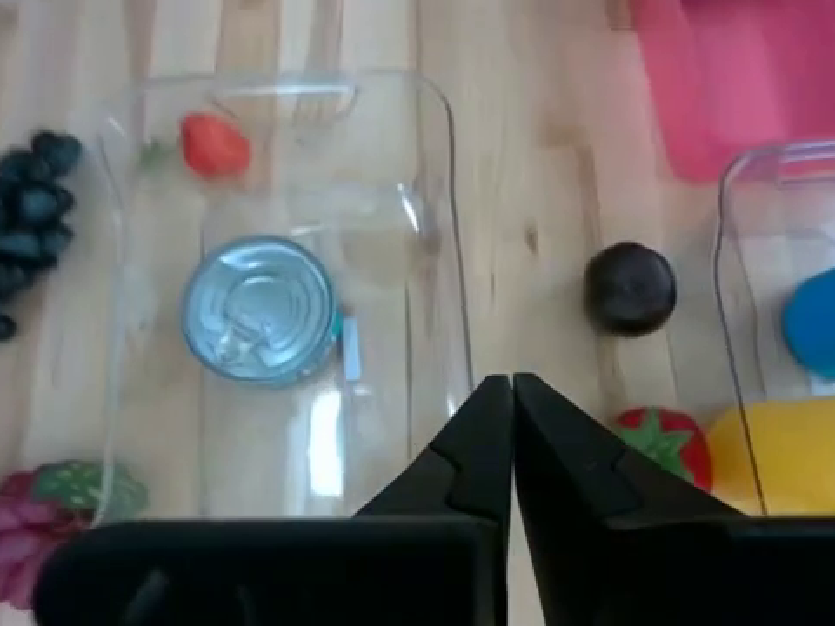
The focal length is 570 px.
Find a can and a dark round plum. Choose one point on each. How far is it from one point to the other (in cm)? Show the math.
Can: at (260, 306), depth ≈ 32.0 cm
Dark round plum: at (628, 277), depth ≈ 32.7 cm
Offset across the image ≈ 21.1 cm
Depth offset = 32.7 - 32.0 = 0.7 cm
Straight-line distance = √(offset across the image² + depth offset²) = √(21.1² + 0.7²) = 21.1 cm
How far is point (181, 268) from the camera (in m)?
0.355
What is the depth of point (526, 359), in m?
0.361
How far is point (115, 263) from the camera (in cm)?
35.3
